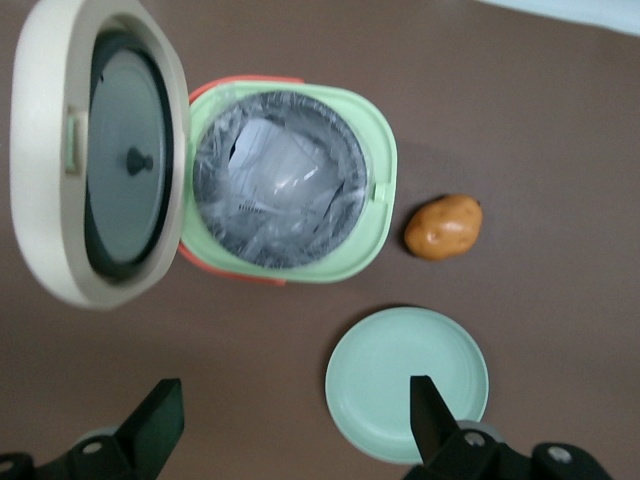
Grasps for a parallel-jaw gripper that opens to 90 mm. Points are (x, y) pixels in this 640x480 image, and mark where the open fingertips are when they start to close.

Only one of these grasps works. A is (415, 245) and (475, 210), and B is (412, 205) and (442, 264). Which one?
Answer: B

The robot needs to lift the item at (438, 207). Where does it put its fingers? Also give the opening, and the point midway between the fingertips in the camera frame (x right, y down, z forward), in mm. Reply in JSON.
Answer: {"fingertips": [[428, 194], [456, 262]], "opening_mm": 87, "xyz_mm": [138, -14, 452]}

